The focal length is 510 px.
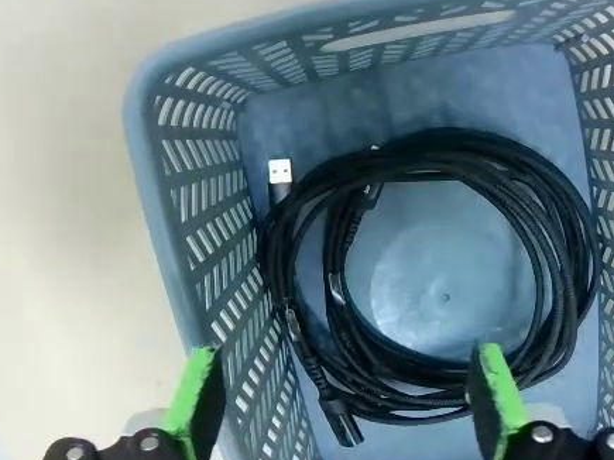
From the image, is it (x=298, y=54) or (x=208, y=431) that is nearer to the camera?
(x=208, y=431)

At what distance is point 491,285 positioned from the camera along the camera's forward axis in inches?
11.59

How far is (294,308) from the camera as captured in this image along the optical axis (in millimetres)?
296

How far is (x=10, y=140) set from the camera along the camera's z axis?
0.982ft

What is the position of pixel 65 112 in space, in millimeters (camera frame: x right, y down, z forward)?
(-153, -73, 292)

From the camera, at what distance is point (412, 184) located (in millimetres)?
285

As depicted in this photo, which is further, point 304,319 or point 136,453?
point 304,319

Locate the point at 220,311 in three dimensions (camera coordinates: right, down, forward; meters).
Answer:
(-0.036, 0.034, 0.208)

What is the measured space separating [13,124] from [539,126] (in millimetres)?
332

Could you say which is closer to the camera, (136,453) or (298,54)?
(136,453)

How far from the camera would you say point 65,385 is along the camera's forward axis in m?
0.336

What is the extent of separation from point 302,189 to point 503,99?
12.6 cm

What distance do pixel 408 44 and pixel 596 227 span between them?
0.537 ft

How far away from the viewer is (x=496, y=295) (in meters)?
0.296

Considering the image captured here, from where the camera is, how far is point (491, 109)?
0.891 ft

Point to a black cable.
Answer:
(431, 277)

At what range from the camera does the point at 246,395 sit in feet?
0.711

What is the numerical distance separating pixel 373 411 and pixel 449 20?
23.9 cm
